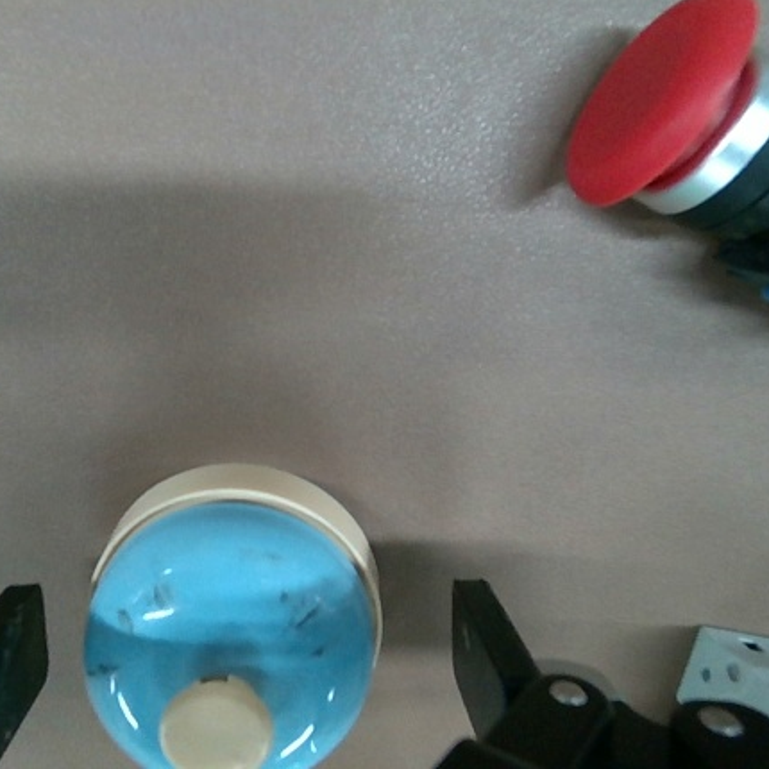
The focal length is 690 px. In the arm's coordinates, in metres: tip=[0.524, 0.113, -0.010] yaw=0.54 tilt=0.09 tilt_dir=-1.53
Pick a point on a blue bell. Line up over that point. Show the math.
Blue bell: at (233, 617)
Where the gripper would land: (248, 594)
Gap right in the image ≈ 0.002 m
Gap up in the image ≈ 0.019 m (as if seen from straight overhead; perspective puts the point's pixel below the landing spot)
Image right, in the arm's axes = (cos(yaw), sin(yaw)) = (cos(0.54), sin(0.54)) = (0.858, 0.514)
Image up, in the arm's axes = (-sin(yaw), cos(yaw)) = (-0.514, 0.858)
Move = gap right × image right + gap up × image up = 0.002 × (0.858, 0.514) + 0.019 × (-0.514, 0.858) = (-0.008, 0.017) m
New position = tip + move = (0.524, 0.113) + (-0.008, 0.017) = (0.516, 0.130) m
Length of the move = √((-0.008)² + 0.017²) = 0.019 m
Already lined up (within 0.02 m)? 0.019 < 0.02, so yes
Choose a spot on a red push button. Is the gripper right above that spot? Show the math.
Red push button: at (684, 115)
Where the gripper would land: (248, 594)
Gap right in the image ≈ 0.074 m
Gap up in the image ≈ 0.104 m
Image right, in the arm's axes = (cos(yaw), sin(yaw)) = (cos(0.54), sin(0.54)) = (0.858, 0.514)
Image up, in the arm's axes = (-sin(yaw), cos(yaw)) = (-0.514, 0.858)
Move = gap right × image right + gap up × image up = 0.074 × (0.858, 0.514) + 0.104 × (-0.514, 0.858) = (0.010, 0.127) m
New position = tip + move = (0.524, 0.113) + (0.010, 0.127) = (0.534, 0.240) m
Length of the move = √(0.010² + 0.127²) = 0.127 m
Lined up (within 0.02 m)? 0.127 ≥ 0.02, so no
